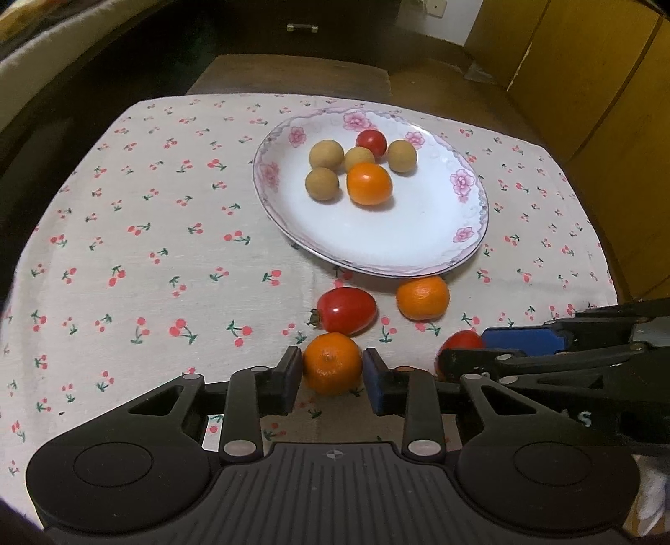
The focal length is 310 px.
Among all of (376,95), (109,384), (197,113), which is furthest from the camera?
(376,95)

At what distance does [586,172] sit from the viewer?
1.939 ft

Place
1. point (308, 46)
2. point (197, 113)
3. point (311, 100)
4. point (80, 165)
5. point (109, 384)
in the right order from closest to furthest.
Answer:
1. point (109, 384)
2. point (80, 165)
3. point (197, 113)
4. point (311, 100)
5. point (308, 46)

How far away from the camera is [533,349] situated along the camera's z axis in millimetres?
154

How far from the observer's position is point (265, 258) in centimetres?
21.2

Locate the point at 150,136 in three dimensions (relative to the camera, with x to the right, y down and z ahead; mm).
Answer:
(-192, -154, 260)

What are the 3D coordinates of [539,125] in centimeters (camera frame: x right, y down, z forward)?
(64.5, -49.6, 73.4)

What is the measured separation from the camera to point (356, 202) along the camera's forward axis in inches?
9.53

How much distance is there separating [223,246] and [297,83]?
283 mm

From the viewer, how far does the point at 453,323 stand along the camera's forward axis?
0.692 ft

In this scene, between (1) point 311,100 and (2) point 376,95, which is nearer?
(1) point 311,100

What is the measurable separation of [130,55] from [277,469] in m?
0.58

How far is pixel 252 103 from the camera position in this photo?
11.91 inches

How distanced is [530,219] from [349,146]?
0.659 feet

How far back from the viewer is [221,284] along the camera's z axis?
0.646 feet

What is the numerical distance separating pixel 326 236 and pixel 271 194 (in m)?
0.05

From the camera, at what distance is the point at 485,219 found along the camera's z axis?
21.6cm

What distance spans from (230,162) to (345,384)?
0.703ft

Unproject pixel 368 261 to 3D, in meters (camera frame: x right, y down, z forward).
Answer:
(0.023, -0.015, 0.211)

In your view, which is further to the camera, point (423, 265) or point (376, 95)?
point (376, 95)

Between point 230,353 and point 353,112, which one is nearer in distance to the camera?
point 230,353

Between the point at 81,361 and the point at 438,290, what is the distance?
23.7 cm

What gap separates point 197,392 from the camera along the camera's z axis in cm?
8.5
